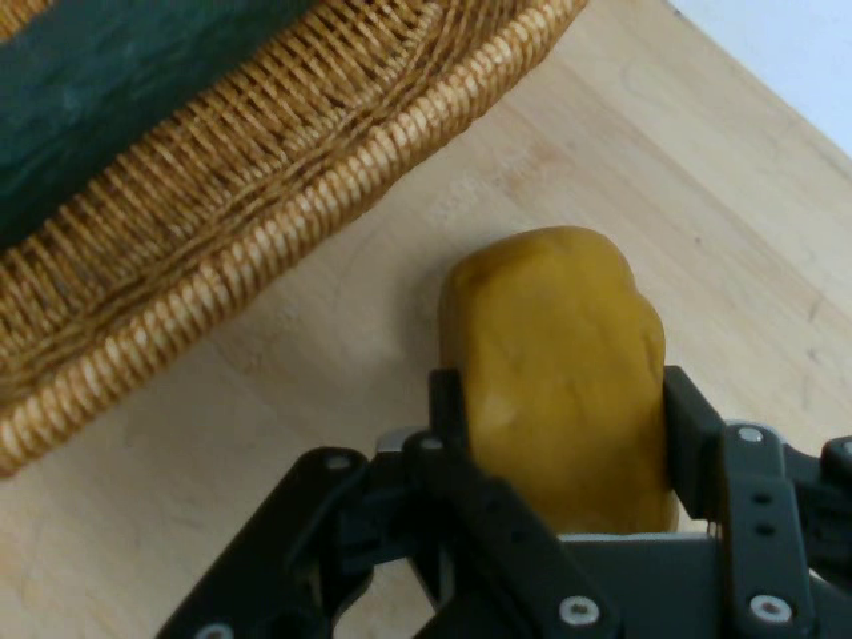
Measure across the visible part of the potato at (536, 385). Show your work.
Actual size ~ 4.4 cm
Endpoints: (462, 392), (661, 375)
Size in the image = sqrt((661 - 462)**2 + (392 - 375)**2) = 200 px
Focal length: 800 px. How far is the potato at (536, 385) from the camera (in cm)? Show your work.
Distance = focal length * actual size / size in the image = 800 * 4.4 / 200 = 17.6 cm
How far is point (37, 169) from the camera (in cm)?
17.7
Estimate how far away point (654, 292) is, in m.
0.249
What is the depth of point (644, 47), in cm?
27.4
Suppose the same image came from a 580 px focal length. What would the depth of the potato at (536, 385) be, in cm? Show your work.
Distance = focal length * actual size / size in the image = 580 * 4.4 / 200 = 12.8 cm
